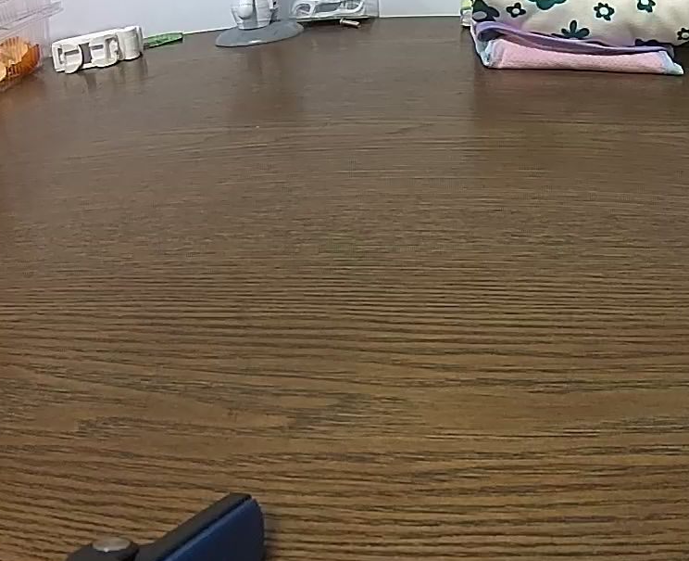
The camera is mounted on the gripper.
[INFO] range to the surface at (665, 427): 6.6 inches
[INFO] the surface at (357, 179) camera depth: 12.7 inches
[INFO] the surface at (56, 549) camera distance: 6.3 inches
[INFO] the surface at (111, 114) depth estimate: 18.6 inches
